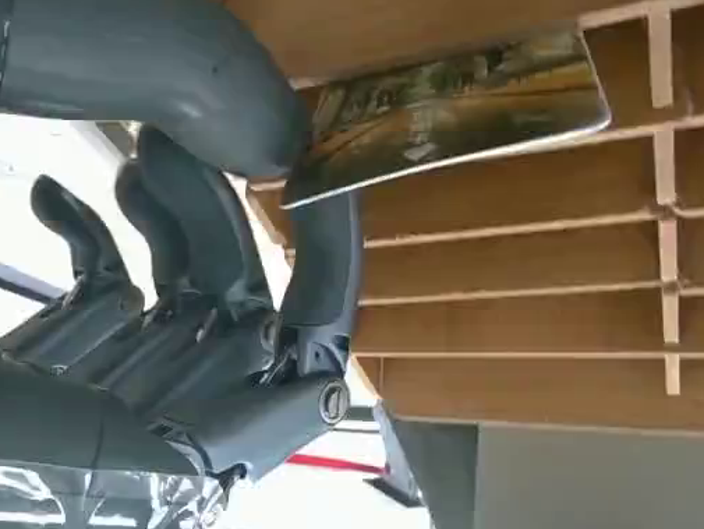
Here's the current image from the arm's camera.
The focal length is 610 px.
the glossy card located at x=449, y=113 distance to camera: 109 millimeters
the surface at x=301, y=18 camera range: 141 millimeters
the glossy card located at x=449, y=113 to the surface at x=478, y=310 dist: 98 millimeters
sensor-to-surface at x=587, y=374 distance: 198 millimeters
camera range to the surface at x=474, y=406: 209 millimeters
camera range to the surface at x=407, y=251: 186 millimeters
